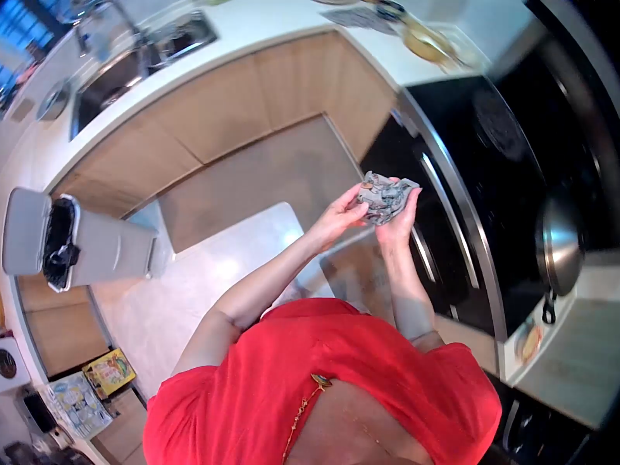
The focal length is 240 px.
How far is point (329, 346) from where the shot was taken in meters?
0.244

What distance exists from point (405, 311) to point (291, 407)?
0.291 meters

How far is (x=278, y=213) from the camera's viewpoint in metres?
1.370

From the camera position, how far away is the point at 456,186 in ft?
1.885

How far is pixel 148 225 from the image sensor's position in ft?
4.037

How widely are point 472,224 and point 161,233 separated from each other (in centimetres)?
153.4

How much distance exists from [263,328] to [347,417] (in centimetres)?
15.9

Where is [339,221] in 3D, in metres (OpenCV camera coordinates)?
(0.047, -0.017, 0.384)

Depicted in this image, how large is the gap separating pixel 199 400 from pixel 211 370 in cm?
4.8

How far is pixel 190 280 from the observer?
123.9 centimetres

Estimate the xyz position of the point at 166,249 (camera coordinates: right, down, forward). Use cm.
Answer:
(-88.0, 10.7, 127.4)

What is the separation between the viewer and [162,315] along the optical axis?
4.116ft

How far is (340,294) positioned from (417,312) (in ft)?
3.032

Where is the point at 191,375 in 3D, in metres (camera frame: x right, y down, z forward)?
(-0.124, 0.155, 0.198)

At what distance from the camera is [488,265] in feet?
1.771

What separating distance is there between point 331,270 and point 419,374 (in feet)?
3.569

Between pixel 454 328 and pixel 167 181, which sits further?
pixel 167 181

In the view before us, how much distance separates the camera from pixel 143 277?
49.13 inches

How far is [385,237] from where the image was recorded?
1.353 ft
